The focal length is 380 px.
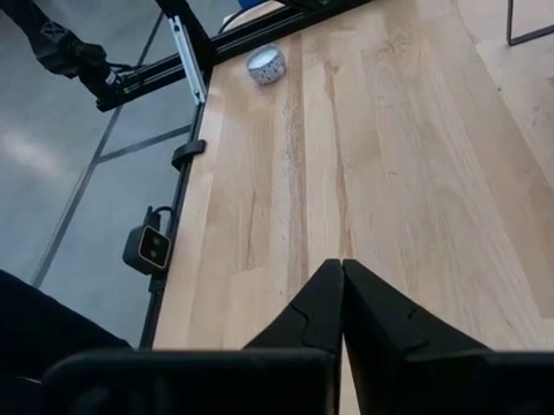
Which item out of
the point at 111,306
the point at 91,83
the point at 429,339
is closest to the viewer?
the point at 429,339

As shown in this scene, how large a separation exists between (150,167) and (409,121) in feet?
6.65

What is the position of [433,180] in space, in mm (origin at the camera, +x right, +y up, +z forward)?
(161, 28, 373)

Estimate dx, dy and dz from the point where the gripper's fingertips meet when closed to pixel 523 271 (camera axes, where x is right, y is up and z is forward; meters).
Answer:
(0.182, -0.033, 0.179)

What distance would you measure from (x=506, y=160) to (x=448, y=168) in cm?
5.3

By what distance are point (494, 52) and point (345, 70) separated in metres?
0.20

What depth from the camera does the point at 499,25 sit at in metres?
0.46

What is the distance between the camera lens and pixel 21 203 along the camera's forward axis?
2712 mm

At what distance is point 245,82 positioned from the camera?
25.58 inches

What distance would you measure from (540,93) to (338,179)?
0.23 meters

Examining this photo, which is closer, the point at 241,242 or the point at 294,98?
the point at 241,242

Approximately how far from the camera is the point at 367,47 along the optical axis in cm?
55.4

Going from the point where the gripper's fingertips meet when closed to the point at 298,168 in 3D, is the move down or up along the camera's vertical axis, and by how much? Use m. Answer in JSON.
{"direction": "up", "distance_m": 0.068}

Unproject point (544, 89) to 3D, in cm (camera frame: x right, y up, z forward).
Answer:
(28.3, 12.5, 37.4)

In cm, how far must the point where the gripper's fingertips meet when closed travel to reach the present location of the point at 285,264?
29.3

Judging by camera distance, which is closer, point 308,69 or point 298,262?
point 298,262

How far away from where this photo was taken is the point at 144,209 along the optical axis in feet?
6.69

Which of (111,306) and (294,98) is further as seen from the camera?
(111,306)

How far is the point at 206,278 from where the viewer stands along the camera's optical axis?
0.44m

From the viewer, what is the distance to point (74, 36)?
717 mm

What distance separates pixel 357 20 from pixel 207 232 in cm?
42.7

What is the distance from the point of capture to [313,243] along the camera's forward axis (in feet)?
1.30

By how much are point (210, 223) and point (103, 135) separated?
103.47 inches

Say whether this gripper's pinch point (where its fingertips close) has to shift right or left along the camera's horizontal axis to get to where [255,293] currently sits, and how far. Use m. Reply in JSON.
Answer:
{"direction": "left", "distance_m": 0.040}

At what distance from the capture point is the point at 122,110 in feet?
9.46

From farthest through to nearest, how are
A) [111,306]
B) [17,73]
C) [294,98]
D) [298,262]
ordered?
[17,73] → [111,306] → [294,98] → [298,262]

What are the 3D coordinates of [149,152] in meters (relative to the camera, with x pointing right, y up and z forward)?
(-0.780, 0.337, 2.350)
